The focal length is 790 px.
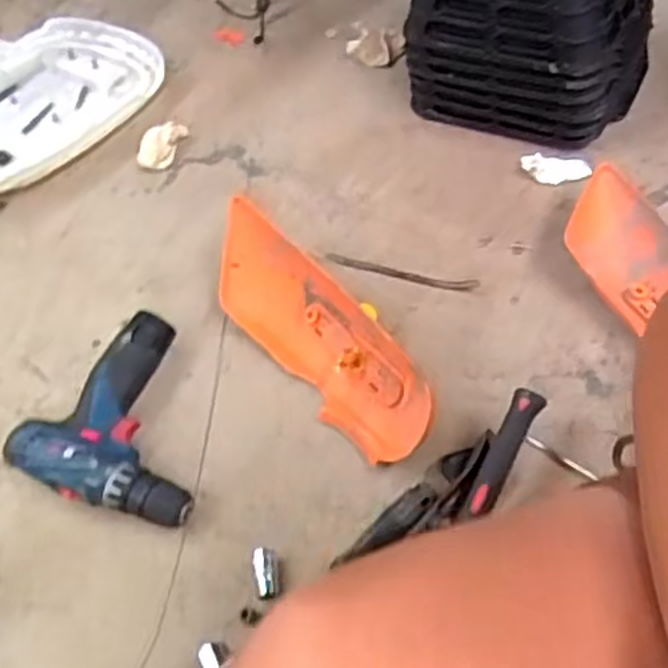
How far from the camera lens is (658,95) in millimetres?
1015

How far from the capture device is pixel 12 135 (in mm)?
1089

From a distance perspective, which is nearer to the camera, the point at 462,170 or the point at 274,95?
the point at 462,170

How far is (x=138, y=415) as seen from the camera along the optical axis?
0.824m

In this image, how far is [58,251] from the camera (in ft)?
3.199

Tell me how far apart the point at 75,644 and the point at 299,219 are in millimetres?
497

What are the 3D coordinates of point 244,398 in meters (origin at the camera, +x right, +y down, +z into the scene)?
(-0.086, 0.063, 0.816)

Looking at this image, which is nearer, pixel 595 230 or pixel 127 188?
pixel 595 230

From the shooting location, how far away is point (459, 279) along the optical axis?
33.88 inches

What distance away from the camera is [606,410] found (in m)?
0.741

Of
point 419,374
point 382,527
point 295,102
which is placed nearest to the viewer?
point 382,527

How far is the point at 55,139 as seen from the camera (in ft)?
3.519

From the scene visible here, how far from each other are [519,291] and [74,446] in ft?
1.511

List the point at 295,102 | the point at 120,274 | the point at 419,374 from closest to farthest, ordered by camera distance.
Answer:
the point at 419,374 < the point at 120,274 < the point at 295,102

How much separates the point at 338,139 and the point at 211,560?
0.558 metres

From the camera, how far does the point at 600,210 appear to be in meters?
0.837

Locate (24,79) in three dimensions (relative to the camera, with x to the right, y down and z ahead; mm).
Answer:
(-420, -354, 1153)

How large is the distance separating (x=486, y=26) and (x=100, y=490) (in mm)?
632

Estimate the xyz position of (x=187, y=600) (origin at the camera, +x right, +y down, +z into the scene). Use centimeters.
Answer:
(-12.0, 22.5, 70.6)

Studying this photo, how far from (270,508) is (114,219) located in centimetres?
43.6

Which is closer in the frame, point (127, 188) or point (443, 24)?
point (443, 24)

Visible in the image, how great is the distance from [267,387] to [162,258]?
22.5cm

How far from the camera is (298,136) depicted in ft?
3.405
